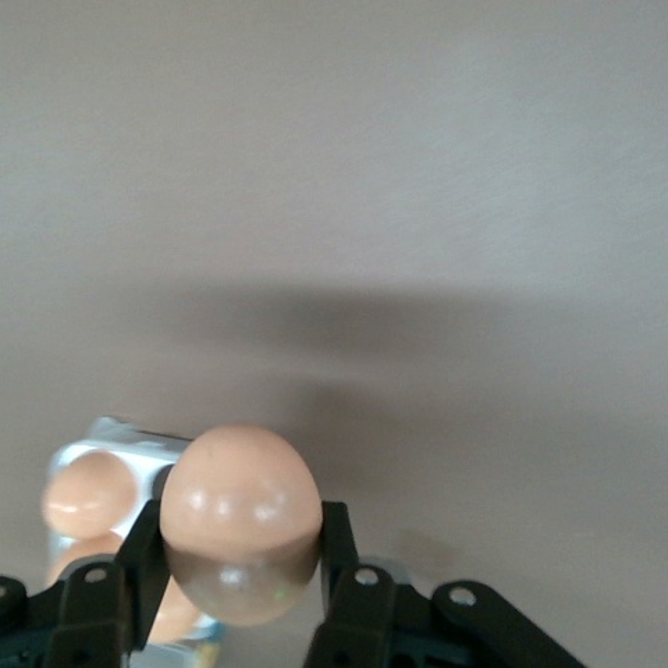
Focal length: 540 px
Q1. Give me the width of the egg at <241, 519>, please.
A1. 0.042 meters.

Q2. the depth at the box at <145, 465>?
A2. 0.275 meters.

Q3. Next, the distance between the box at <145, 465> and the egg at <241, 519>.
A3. 0.157 meters.

